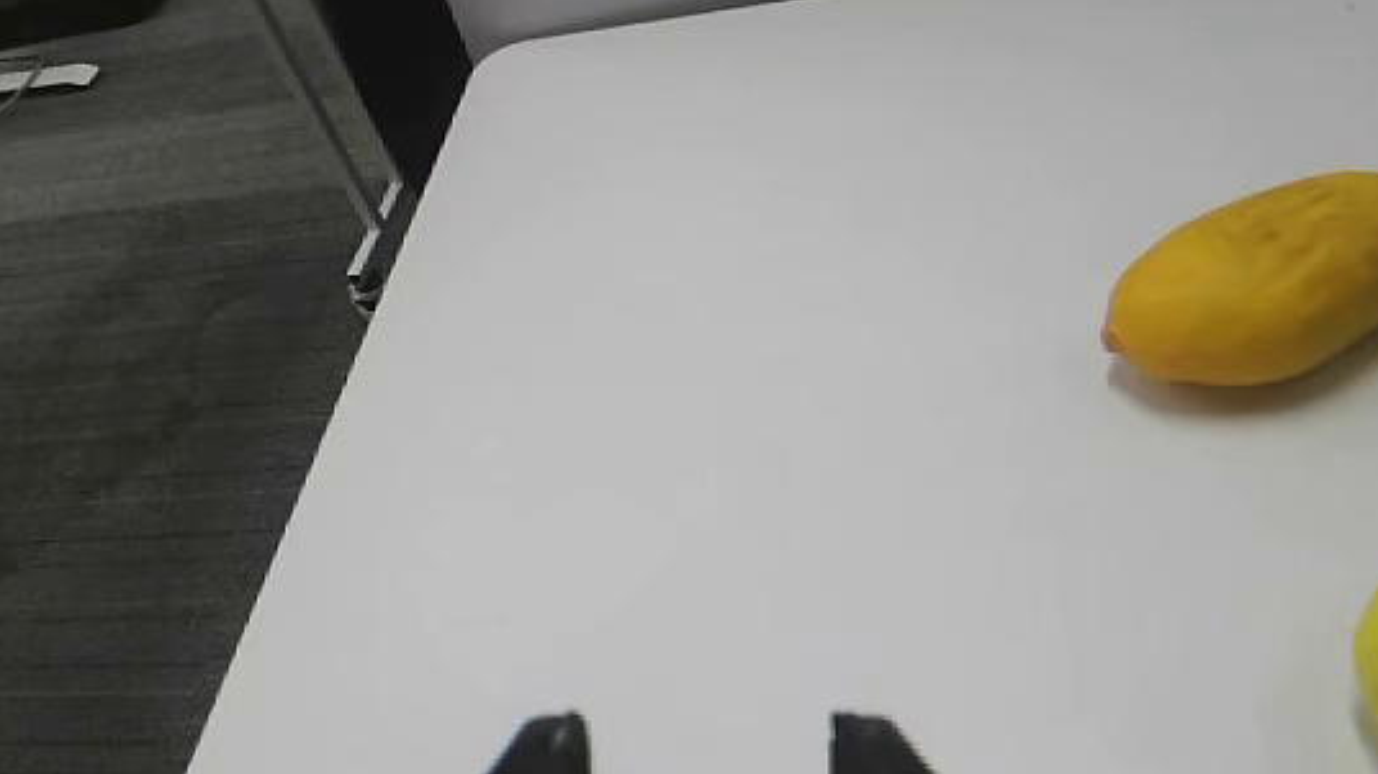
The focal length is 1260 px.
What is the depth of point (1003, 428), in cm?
40.8
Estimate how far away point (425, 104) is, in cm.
73.8
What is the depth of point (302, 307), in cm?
170.3
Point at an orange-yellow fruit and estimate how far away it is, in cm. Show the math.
Pixel: (1261, 289)
Opposite edges: (1255, 196), (1326, 361)
Apparent span = sqrt((1326 - 1255)^2 + (361 - 196)^2) = 180 px
Real span ≈ 5.4 cm
Distance from the camera = focal length * real span / apparent span = 1260 * 5.4 / 180 = 37.8 cm
